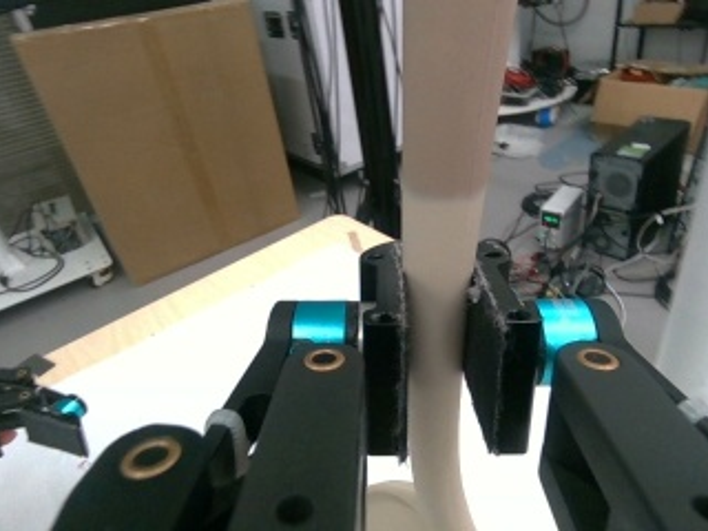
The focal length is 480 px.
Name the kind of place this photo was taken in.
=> A cluttered lab or workshop.
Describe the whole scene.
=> Two black gripper fingers with bright blue parts are closed around a pale, upright, tube-like object above a white surface with a wooden edge. Behind them, a large brown cardboard piece leans on the left, and electronic equipment, cables and boxes sit on a grey floor to the right. Part of another black device with a blue piece shows at the left edge.
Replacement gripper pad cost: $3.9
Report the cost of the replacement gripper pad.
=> The replacement gripper pad costs $3.9.
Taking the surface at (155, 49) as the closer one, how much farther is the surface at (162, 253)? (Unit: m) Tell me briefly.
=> 0.29m farther.
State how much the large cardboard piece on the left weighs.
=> I can't tell the weight of the cardboard from a photo.
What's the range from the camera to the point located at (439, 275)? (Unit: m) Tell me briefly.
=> It's 0.09m away.
